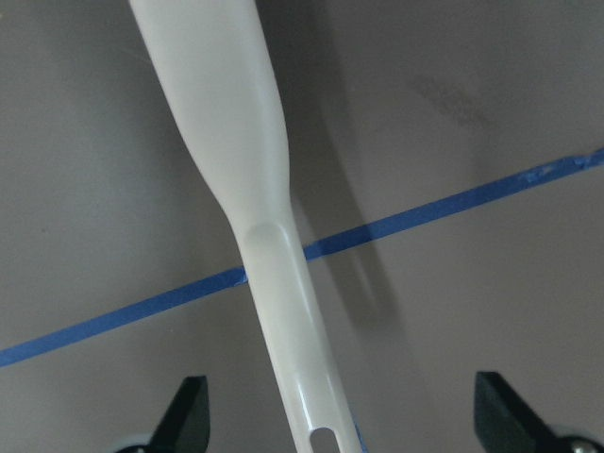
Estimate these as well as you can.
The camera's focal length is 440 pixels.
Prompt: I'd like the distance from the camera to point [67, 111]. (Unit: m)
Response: Maybe 0.202 m.

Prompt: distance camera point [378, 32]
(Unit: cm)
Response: Approximately 19.3 cm.

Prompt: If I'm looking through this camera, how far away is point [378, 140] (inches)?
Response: It's roughly 8.3 in from the lens.

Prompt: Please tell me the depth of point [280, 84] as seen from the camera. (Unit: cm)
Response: Estimated at 19.9 cm.

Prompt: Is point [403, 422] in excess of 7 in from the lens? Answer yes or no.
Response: Yes.

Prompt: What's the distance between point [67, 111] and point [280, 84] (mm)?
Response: roughly 100 mm

